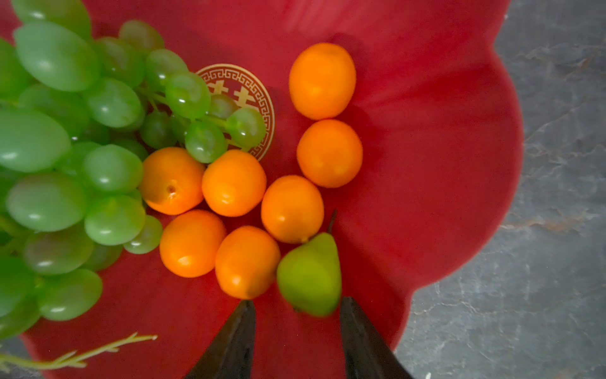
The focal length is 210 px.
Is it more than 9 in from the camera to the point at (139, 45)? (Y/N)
N.
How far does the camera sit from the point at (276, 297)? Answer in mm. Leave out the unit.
110
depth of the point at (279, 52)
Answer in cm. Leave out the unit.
11.9
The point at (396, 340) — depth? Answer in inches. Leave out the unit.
3.3
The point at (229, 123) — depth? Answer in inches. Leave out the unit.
4.1
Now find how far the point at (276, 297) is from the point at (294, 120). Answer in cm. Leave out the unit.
9.1
